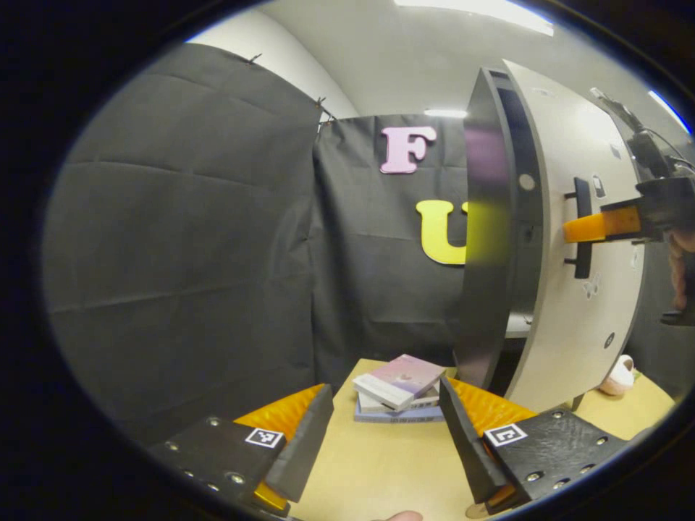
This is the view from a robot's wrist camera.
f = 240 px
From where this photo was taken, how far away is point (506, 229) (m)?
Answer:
Approximately 0.310 m.
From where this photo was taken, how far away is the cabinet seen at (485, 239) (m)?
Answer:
Approximately 0.427 m.
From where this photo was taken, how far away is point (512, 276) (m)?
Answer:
Approximately 0.296 m.
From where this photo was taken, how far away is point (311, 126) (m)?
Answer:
Approximately 1.068 m.
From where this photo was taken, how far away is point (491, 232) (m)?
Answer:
Approximately 0.388 m.
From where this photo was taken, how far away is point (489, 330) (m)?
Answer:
Approximately 0.354 m.
